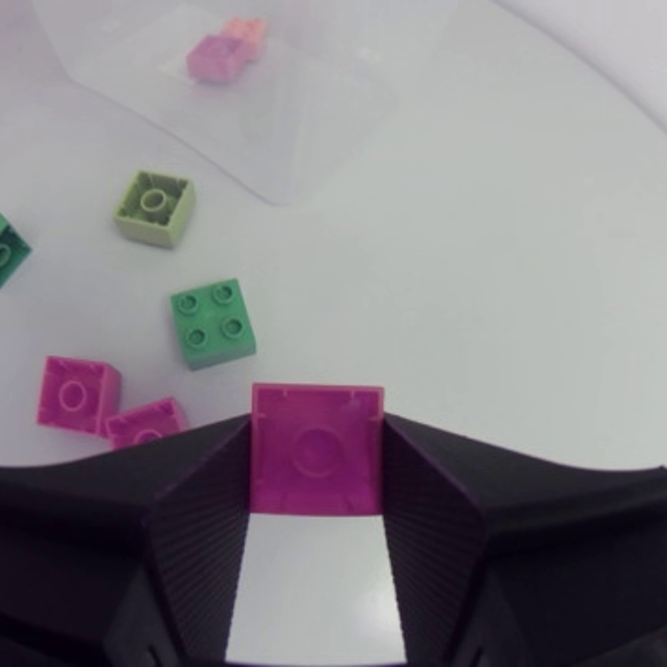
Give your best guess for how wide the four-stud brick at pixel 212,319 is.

1.2 in

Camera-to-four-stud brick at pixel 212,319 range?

6.9 in

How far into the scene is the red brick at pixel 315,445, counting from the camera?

3.7 in

